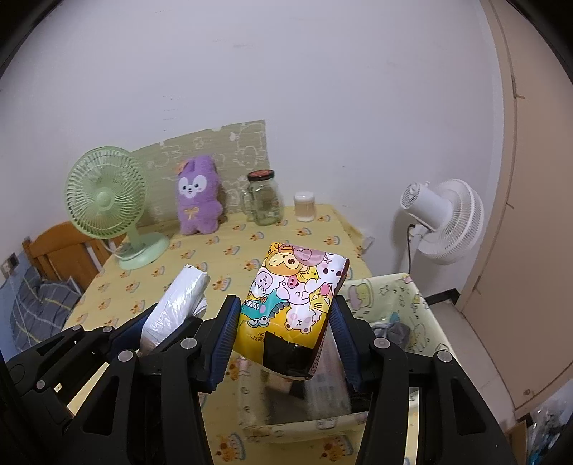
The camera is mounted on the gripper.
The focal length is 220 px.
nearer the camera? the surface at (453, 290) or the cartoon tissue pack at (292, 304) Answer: I'd say the cartoon tissue pack at (292, 304).
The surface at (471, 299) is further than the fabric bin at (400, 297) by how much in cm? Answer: 66.8 cm farther.
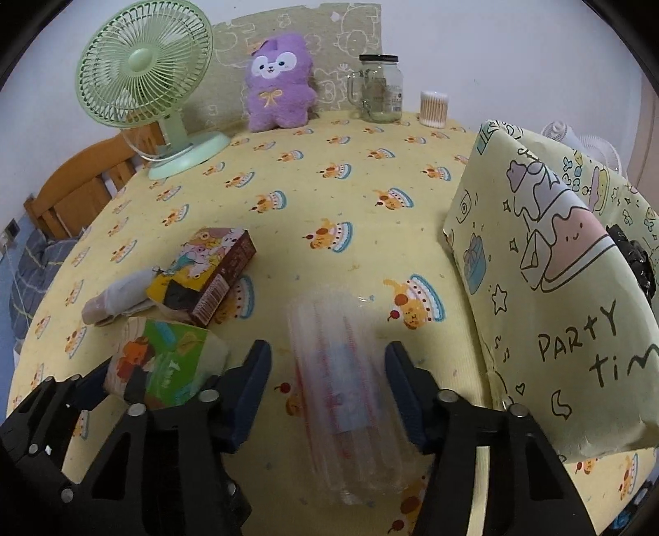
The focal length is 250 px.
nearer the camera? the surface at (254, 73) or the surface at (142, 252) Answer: I'd say the surface at (142, 252).
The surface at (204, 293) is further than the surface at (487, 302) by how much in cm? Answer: 3.0 cm farther.
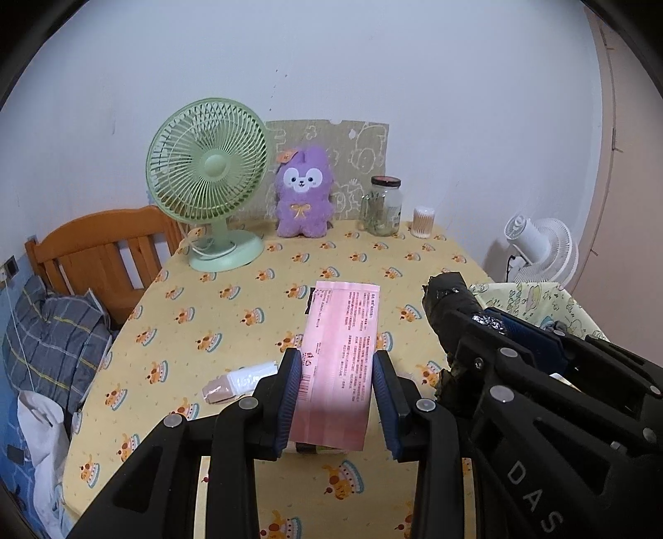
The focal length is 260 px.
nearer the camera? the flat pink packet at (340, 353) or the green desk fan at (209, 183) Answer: I'd say the flat pink packet.
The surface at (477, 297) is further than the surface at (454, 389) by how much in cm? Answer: 13.8 cm farther.
